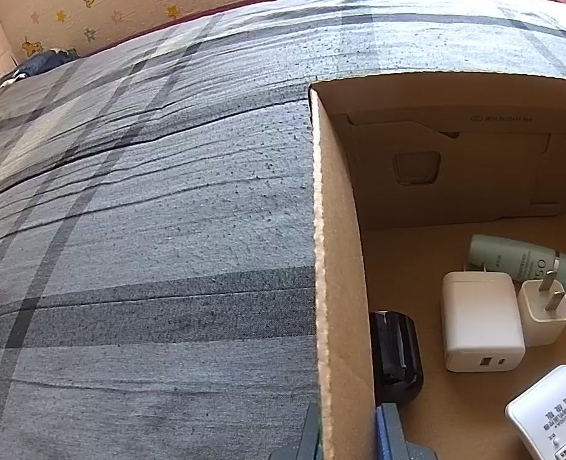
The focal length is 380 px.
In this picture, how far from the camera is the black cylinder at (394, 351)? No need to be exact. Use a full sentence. The photo places the black cylinder at (394, 351) at a depth of 7 in.
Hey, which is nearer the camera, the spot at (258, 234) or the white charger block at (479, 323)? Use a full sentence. In the depth comparison of the spot at (258, 234) and the white charger block at (479, 323), the closer one is the white charger block at (479, 323).
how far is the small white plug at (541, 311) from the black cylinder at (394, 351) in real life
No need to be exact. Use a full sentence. The distance separating the black cylinder at (394, 351) and the small white plug at (541, 311) is roughly 3 in.
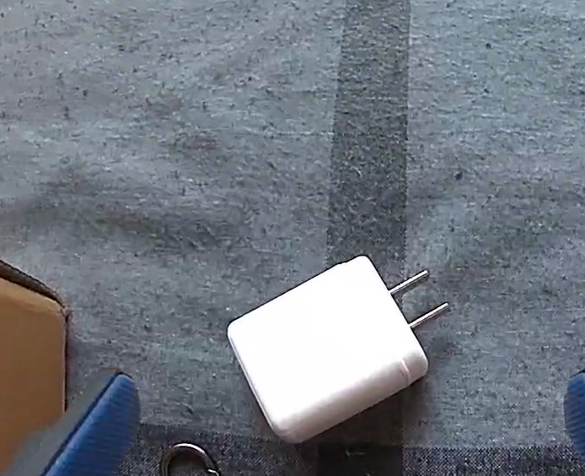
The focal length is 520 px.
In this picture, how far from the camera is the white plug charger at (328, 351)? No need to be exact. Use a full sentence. The photo places the white plug charger at (328, 351) at a depth of 6 in.
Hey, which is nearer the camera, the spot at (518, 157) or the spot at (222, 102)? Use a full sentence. In the depth comparison of the spot at (518, 157) and the spot at (222, 102), the closer one is the spot at (518, 157).
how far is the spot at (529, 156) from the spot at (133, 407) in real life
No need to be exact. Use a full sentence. The distance separating the spot at (133, 407) and the spot at (529, 156) is roughly 6 in.
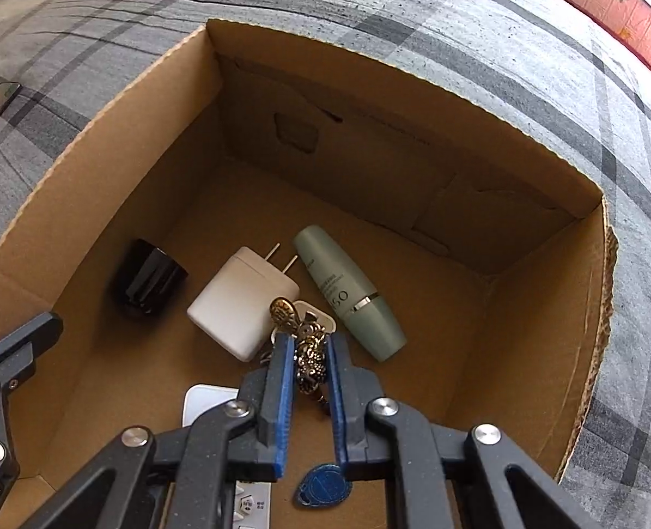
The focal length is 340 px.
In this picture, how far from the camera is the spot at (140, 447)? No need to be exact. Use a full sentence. The photo places the spot at (140, 447) at a depth of 2 in.
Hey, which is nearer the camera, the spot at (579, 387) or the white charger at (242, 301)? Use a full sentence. In the depth comparison of the spot at (579, 387) and the white charger at (242, 301), the closer one is the spot at (579, 387).
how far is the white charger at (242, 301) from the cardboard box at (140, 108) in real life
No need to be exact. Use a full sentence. The distance separating the cardboard box at (140, 108) and the white charger at (242, 301) is roughly 4 in.
